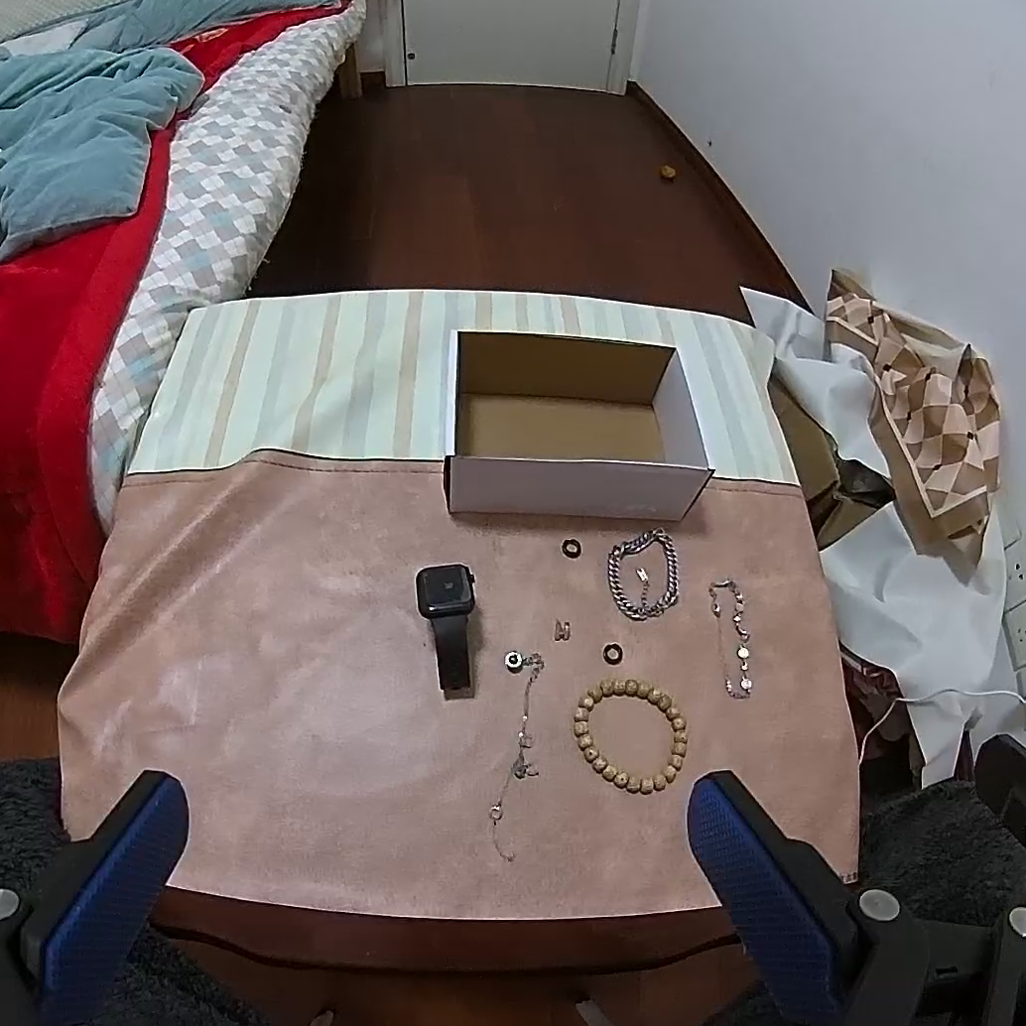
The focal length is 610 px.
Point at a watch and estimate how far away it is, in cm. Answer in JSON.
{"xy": [443, 588], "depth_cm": 36.9}
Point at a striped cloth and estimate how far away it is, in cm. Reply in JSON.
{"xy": [343, 373], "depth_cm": 48.6}
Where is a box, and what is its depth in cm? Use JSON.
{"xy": [554, 423], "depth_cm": 47.3}
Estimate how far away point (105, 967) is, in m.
0.071
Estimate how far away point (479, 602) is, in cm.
41.5
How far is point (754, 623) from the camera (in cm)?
40.5
